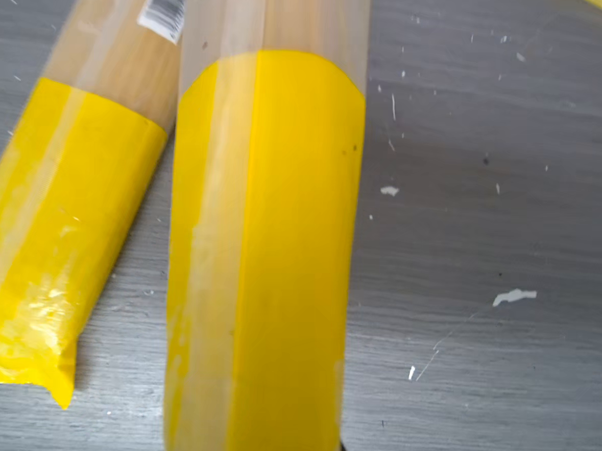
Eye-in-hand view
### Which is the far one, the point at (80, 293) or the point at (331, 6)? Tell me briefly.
It's the point at (80, 293).

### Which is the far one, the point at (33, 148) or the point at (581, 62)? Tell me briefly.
It's the point at (581, 62).

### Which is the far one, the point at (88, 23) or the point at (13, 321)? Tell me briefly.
It's the point at (88, 23).

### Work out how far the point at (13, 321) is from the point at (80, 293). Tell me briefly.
The distance is about 3.5 cm.

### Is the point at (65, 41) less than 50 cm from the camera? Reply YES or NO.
YES

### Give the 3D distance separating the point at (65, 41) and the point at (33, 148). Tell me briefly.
Roughly 6.5 cm.

